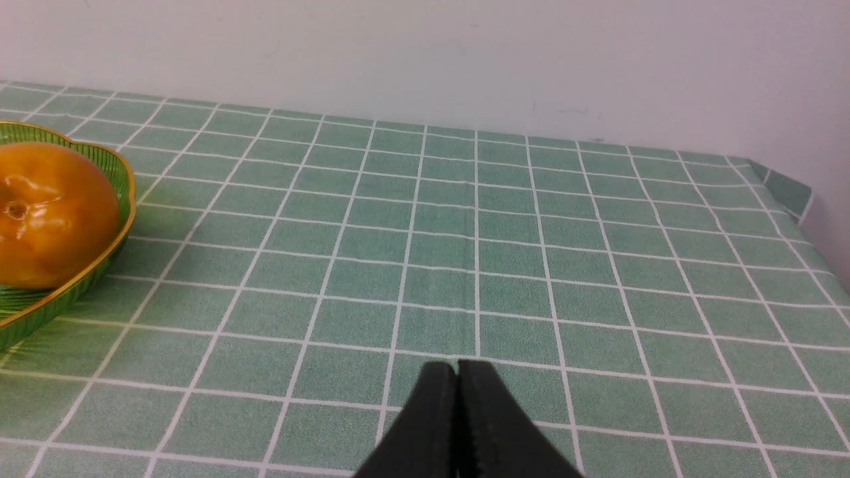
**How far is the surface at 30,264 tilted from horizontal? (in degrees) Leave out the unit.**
79

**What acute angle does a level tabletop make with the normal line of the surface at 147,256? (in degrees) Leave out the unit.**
90

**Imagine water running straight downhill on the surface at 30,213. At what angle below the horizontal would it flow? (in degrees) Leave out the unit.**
46

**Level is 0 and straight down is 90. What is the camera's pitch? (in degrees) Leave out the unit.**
35

